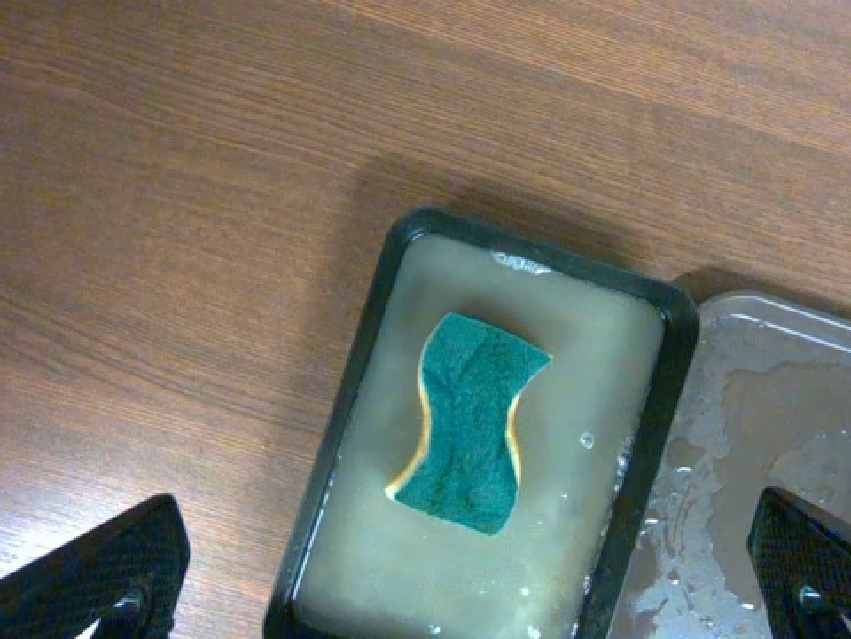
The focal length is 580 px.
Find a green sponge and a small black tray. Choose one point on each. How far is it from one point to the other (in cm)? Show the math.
Green sponge: at (458, 481), depth ≈ 32.9 cm
Small black tray: at (426, 222), depth ≈ 35.9 cm
Difference in the image plane ≈ 15.4 cm
Depth difference = 35.9 − 32.9 = 3.0 cm
Total distance = √(difference in the image plane² + depth difference²) = √(15.4² + 3.0²) = 15.7 cm
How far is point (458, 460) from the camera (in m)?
0.330
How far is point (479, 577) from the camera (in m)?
0.355
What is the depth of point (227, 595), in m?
0.352
